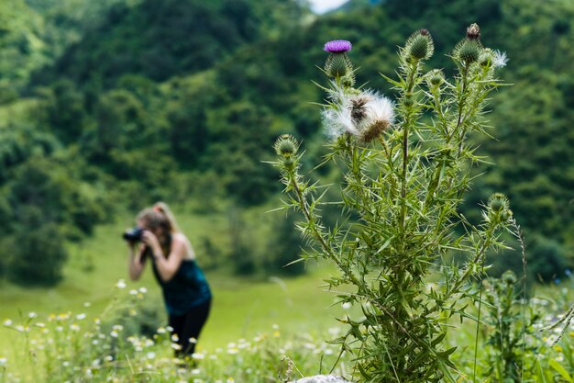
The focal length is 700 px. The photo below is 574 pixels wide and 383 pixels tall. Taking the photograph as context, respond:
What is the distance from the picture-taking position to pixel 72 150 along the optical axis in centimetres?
6175

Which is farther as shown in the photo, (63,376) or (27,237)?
(27,237)

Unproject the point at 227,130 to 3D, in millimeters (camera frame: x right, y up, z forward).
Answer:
(-5843, 5979, 69562)

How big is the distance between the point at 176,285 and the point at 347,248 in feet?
16.7

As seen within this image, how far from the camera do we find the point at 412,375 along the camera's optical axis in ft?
9.28

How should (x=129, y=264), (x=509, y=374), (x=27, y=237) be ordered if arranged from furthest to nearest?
(x=27, y=237), (x=129, y=264), (x=509, y=374)

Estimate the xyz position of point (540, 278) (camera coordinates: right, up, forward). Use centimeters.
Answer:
(148, -51, 410)

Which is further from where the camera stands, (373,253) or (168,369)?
(168,369)

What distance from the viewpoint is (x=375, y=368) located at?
2857mm

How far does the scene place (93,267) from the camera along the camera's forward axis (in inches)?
1877

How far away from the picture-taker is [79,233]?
52.3 metres

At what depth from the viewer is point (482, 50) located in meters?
2.68

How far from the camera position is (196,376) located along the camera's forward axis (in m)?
4.93

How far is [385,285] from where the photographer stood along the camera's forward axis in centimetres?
281

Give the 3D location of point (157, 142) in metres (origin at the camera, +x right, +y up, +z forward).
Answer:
(-12.62, 4.73, 68.50)

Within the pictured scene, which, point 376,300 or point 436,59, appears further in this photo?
point 436,59

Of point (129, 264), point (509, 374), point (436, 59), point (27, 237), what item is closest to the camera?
point (509, 374)

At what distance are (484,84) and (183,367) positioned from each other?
12.9ft

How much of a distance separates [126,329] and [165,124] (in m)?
61.6

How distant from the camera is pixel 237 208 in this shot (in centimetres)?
5609

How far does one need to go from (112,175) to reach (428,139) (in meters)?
61.6

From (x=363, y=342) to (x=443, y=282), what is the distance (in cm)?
59

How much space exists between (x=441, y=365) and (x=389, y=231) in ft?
1.79
